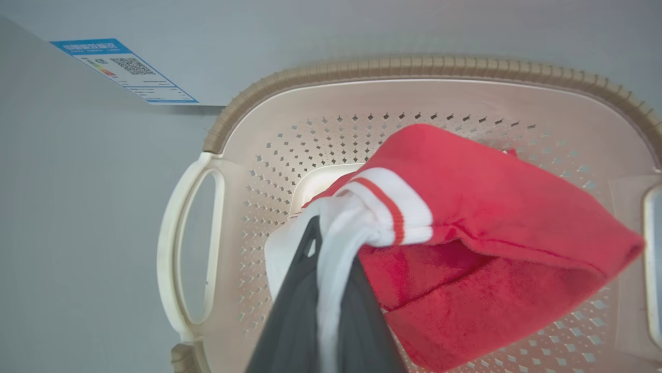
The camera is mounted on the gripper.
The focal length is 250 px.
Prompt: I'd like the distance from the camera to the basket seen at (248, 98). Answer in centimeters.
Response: 15.7cm

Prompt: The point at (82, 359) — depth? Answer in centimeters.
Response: 26.3cm

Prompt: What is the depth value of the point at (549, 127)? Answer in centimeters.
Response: 17.0cm

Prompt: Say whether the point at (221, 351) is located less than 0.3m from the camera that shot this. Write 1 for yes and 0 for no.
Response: 1

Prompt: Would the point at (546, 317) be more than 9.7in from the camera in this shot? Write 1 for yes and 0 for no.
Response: 0

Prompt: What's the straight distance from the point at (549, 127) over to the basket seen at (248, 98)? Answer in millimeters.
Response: 205mm

